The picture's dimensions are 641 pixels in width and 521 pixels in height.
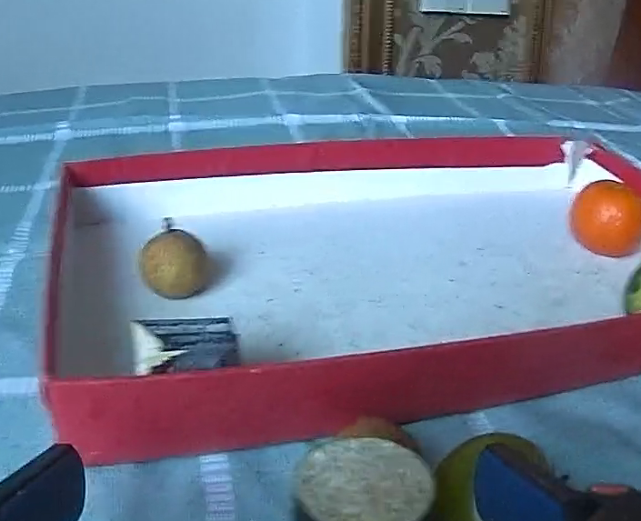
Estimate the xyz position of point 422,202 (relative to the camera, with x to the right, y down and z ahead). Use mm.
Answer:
(58, -34, 386)

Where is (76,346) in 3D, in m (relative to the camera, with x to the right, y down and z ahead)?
(-0.092, 0.032, 0.245)

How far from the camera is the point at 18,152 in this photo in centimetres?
46.4

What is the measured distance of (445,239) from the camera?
13.71 inches

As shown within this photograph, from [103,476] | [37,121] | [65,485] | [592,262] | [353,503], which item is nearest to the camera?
[65,485]

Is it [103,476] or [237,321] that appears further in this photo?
[237,321]

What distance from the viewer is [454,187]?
0.399 meters

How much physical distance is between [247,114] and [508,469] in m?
0.473

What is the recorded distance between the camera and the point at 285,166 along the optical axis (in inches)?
14.49

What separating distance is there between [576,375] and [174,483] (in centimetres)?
14.4

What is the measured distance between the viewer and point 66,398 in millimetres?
176

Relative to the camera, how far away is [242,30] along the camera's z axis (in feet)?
2.984

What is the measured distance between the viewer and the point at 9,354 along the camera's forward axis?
0.799 feet

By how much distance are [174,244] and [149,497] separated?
0.379 feet

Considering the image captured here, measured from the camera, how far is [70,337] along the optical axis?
0.249 metres

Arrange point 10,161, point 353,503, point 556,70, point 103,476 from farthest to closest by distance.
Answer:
point 556,70
point 10,161
point 103,476
point 353,503

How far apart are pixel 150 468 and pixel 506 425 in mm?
119

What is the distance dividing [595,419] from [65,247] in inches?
9.19

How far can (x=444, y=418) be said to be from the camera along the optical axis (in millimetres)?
224

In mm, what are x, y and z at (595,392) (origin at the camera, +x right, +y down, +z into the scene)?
(105, 49, 239)

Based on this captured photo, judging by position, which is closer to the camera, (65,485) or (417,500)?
(65,485)

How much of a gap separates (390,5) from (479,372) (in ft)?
2.634

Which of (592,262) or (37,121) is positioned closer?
(592,262)
